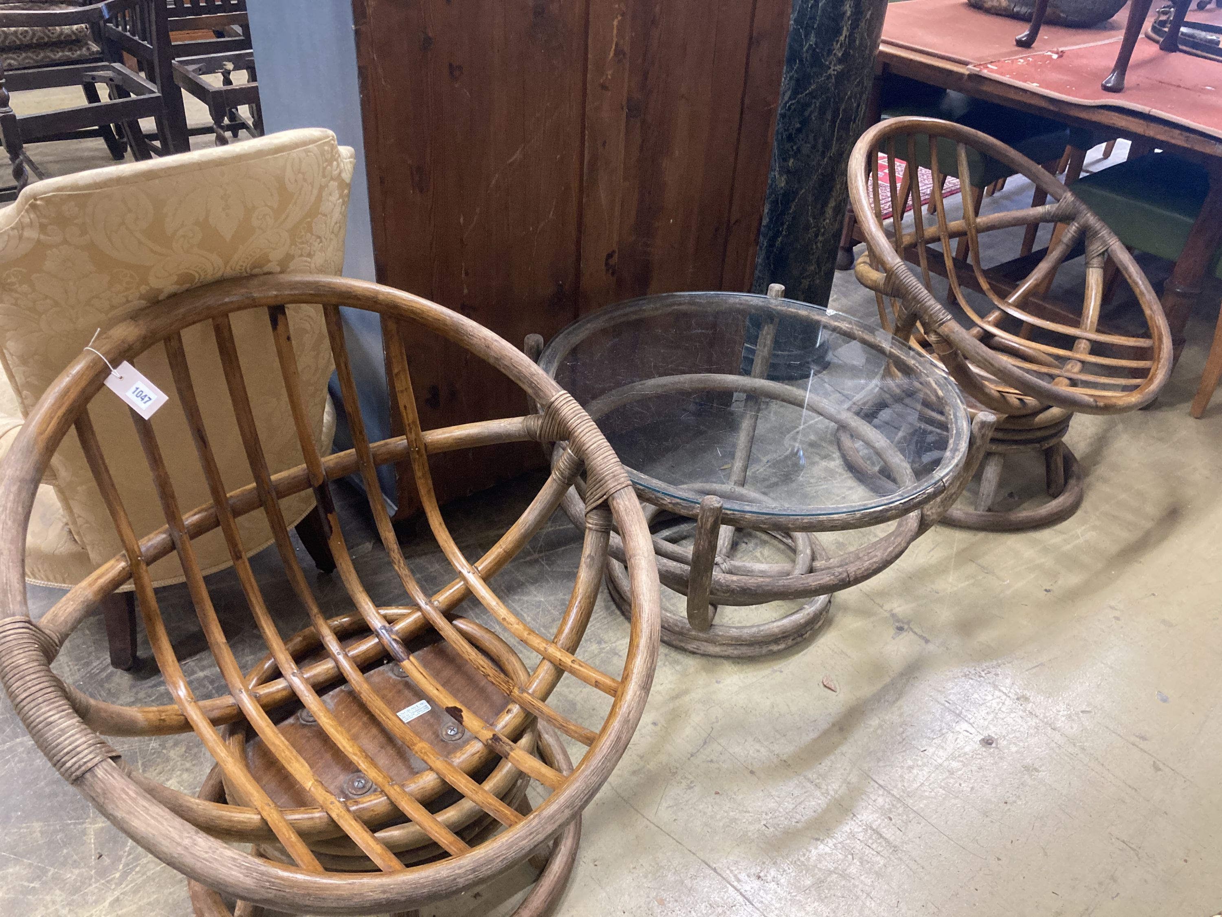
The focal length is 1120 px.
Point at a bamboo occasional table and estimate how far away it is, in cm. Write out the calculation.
Position in the image: (765, 454)
Edges: (527, 344), (926, 527)
Apparent size = √((926 − 527)² + (527 − 344)²) = 439 px
Actual size ≈ 76.0 cm
Distance = focal length × actual size ÷ apparent size = 1120 × 76.0 ÷ 439 = 193.9 cm
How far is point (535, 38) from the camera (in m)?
1.854
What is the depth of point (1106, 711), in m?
1.980
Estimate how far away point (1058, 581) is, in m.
2.228
